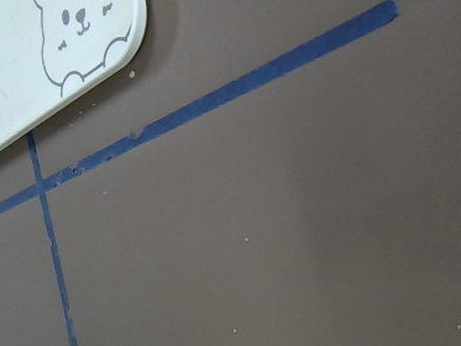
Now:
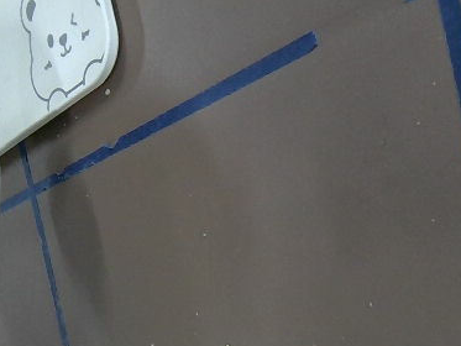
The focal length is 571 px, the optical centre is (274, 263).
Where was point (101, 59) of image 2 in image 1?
[126, 37]
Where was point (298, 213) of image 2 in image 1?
[367, 215]
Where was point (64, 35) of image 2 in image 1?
[82, 10]
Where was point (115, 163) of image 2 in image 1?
[139, 156]
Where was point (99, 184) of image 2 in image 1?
[120, 180]
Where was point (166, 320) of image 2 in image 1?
[196, 336]
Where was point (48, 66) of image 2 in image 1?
[63, 46]
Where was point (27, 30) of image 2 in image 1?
[39, 5]
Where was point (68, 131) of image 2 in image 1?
[85, 119]
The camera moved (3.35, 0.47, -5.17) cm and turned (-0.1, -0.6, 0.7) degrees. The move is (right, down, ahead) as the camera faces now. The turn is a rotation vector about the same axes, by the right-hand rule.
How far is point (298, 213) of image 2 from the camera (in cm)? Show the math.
Same point in image 1: (367, 215)
Lens distortion: small
With the camera's turn undone = (367, 215) rotated by (0.1, 0.6, -0.7) degrees = (373, 213)
Disparity in x = 373 − 298 = 75 px
Pixels from centre = 373 − 274 = 99 px
Depth = (focal length × move right − pixels from centre × move ahead) ÷ disparity = (571 × 3.35 − 99 × (-5.17)) ÷ 75 = (1912.85 − (-511.83)) ÷ 75 = 2424.68 ÷ 75 = 32.3 cm
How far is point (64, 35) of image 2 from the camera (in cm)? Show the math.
Same point in image 1: (82, 10)
Lens distortion: small
With the camera's turn undone = (82, 10) rotated by (0.1, 0.6, -0.7) degrees = (85, 12)
Disparity in y = 12 − 35 = -23 px
Pixels from centre = 12 − 263 = -251 px
Depth = (focal length × move down − pixels from centre × move ahead) ÷ disparity = (571 × 0.47 − (-251) × (-5.17)) ÷ (-23) = (268.37 − 1297.67) ÷ (-23) = -1029.3 ÷ (-23) = 44.8 cm
